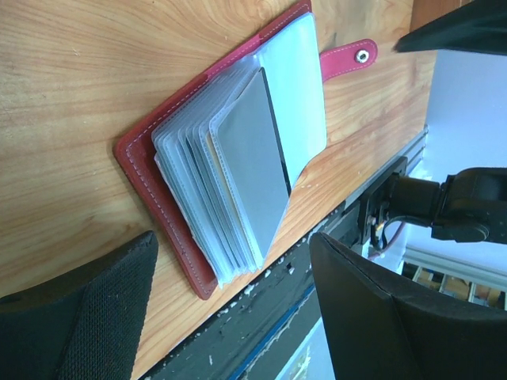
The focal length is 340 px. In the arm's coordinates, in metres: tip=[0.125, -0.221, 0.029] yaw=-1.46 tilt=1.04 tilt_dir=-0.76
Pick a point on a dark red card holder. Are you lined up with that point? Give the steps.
Dark red card holder: at (133, 150)
Going straight down, the gripper lands at: (206, 228)
Offset right in the image ≈ -0.030 m
Offset up in the image ≈ 0.038 m
Image right, in the arm's axes = (cos(yaw), sin(yaw)) = (cos(-1.46), sin(-1.46)) = (0.111, -0.994)
Image up, in the arm's axes = (-sin(yaw), cos(yaw)) = (0.994, 0.111)
Move = offset right × image right + offset up × image up = -0.030 × (0.111, -0.994) + 0.038 × (0.994, 0.111) = (0.034, 0.034) m
Target = tip + move = (0.125, -0.221) + (0.034, 0.034) = (0.159, -0.187) m
Distance to move = √(0.034² + 0.034²) = 0.048 m
Lined up (within 0.02 m)? 0.048 ≥ 0.02, so no
